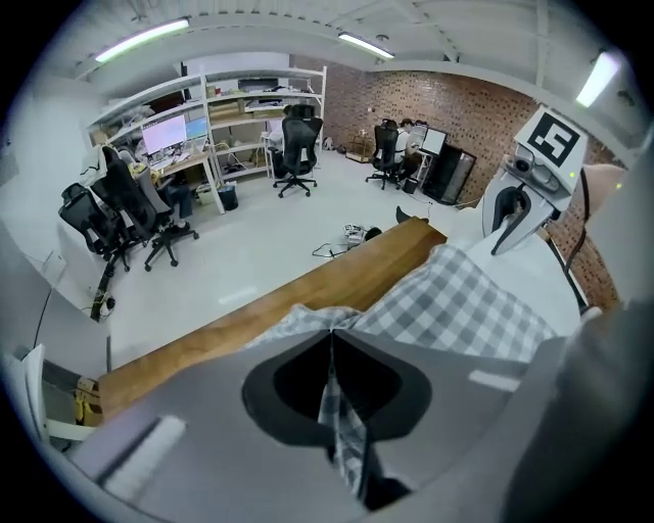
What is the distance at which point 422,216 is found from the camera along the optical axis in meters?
1.849

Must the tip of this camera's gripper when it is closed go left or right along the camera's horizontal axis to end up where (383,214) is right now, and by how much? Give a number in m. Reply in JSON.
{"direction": "right", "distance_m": 0.701}

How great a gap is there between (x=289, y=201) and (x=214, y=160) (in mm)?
1283

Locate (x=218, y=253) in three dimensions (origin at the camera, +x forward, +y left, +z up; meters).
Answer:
(1.182, 0.900, 0.000)

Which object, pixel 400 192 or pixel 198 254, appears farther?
pixel 400 192

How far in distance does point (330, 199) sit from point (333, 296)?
1752 mm

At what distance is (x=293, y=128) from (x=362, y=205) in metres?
1.165

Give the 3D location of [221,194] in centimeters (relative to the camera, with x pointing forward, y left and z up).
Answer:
(147.1, 112.5, 64.9)

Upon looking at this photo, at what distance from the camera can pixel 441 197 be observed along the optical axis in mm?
2164

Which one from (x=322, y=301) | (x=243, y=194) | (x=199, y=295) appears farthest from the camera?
(x=243, y=194)

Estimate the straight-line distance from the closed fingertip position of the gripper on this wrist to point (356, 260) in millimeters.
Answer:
273

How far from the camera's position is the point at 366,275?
1.121ft

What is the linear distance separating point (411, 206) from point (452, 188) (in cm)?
97.9

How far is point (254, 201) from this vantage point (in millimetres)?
1745

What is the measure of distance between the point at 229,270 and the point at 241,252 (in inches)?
7.38

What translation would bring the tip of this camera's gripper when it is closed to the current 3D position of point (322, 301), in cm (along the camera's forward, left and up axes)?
(18.6, 1.2, -4.0)

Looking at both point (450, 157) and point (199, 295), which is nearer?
point (199, 295)

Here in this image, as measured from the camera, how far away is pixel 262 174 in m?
2.346

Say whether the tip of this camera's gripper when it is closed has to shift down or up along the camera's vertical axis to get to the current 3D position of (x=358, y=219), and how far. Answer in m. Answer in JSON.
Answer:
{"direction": "up", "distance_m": 0.429}

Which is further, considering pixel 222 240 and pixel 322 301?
pixel 222 240

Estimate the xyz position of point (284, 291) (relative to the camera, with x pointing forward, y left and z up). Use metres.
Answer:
(0.307, 0.080, -0.077)

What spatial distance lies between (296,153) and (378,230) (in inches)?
49.55

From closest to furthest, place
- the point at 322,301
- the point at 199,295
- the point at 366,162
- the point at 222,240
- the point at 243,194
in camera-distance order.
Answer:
1. the point at 322,301
2. the point at 199,295
3. the point at 222,240
4. the point at 243,194
5. the point at 366,162

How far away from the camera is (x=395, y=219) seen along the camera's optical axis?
171.8cm

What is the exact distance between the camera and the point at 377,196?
2.066 metres

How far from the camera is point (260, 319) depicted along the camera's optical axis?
0.261m

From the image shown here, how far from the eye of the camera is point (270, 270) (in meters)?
1.123
